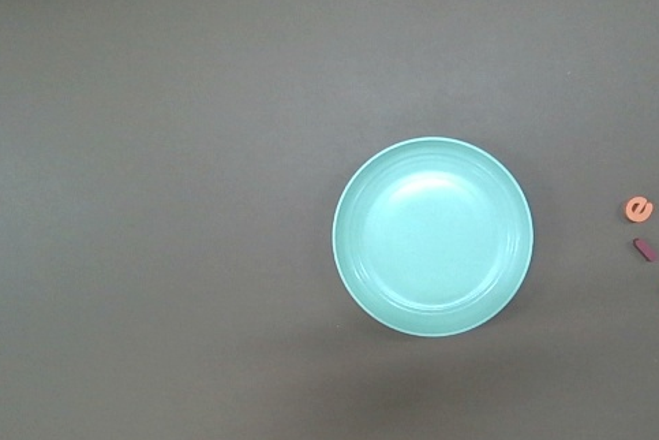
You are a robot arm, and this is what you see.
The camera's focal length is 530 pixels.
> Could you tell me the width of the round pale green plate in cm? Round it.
20
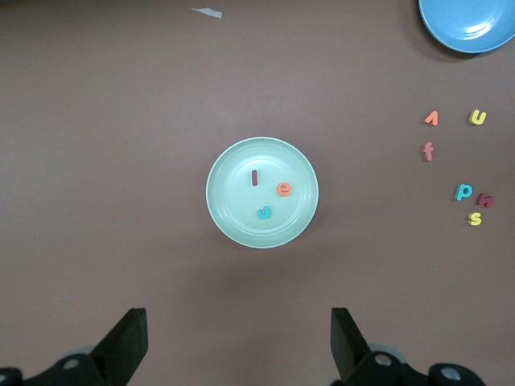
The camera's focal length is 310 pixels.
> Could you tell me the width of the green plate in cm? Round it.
20
